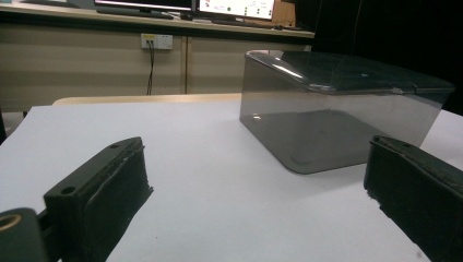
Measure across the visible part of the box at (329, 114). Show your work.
Physical span: about 25.5 cm
Edges: (240, 107), (433, 124)
Span in the image = sqrt((433 - 240)^2 + (124 - 107)^2) = 194 px
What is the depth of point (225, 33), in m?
1.108
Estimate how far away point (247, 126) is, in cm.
34.5
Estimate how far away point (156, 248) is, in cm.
16.3
